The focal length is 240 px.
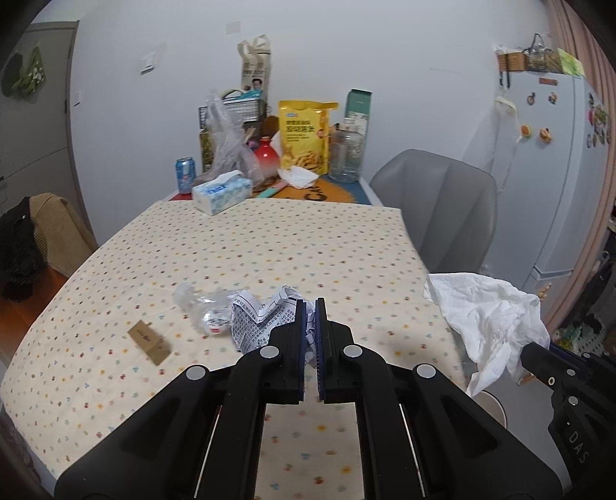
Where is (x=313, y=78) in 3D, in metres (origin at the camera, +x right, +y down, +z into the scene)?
(0.023, -0.710, 0.818)

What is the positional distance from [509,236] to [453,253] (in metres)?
0.52

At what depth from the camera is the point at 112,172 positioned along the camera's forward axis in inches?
41.22

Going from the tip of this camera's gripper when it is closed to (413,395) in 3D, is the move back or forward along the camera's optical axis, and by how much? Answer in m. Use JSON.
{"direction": "back", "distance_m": 0.074}

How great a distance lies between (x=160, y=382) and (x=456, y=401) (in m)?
0.27

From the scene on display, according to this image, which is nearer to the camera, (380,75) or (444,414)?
(444,414)

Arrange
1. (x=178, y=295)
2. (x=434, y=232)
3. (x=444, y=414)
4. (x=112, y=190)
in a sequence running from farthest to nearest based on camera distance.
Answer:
(x=112, y=190), (x=434, y=232), (x=178, y=295), (x=444, y=414)

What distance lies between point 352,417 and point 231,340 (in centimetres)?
16.1

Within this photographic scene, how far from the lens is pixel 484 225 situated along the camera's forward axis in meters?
0.55

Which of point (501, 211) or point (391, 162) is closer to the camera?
point (391, 162)

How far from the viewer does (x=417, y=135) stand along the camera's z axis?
0.91m

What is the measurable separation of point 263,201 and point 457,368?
54.8 centimetres

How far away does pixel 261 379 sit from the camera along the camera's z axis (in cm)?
6.3

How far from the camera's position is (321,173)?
88.0 cm

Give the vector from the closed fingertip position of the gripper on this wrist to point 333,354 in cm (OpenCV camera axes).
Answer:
(0.9, 0.4, -5.3)

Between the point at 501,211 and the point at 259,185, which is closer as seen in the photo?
the point at 259,185

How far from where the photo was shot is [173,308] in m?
0.29

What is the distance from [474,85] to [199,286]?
1.35 metres

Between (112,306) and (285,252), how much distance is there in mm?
317

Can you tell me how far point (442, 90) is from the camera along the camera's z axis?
0.78 m

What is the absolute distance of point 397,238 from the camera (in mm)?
488

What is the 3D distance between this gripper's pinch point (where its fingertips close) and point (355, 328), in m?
0.18

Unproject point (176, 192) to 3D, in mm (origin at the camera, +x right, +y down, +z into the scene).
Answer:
(-456, -188, 717)

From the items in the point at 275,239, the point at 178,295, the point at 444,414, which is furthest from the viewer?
the point at 275,239

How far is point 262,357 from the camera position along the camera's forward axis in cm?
7.1

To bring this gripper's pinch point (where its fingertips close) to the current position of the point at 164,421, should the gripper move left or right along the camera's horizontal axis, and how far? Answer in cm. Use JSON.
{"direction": "left", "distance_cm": 3.8}

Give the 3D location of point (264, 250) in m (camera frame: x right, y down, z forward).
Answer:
(-0.079, 0.007, 0.425)
